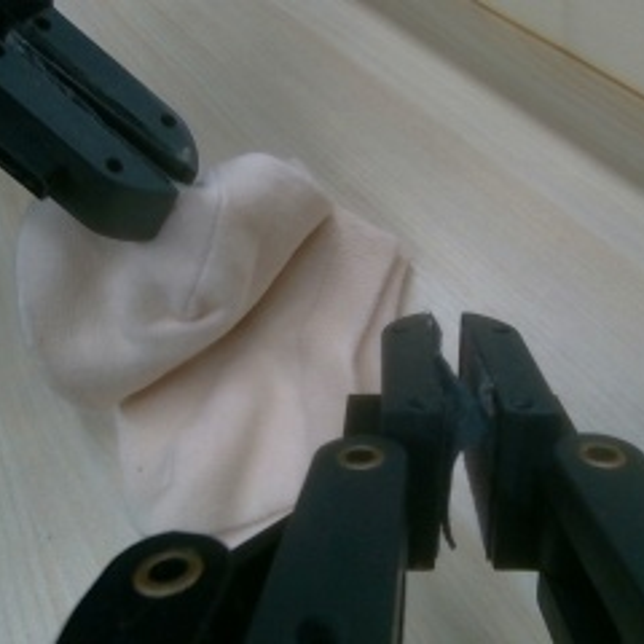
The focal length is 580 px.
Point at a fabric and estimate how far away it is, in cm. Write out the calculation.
Position in the image: (242, 371)
Opposite edges: (57, 390), (392, 314)
Span in the image = √((392 − 57)² + (390 − 314)²) = 344 px
Actual span ≈ 9.3 cm
Depth = focal length × actual span / span in the image = 580 × 9.3 / 344 = 15.7 cm
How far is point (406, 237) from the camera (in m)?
0.181
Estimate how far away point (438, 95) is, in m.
0.210
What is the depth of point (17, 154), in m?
0.104
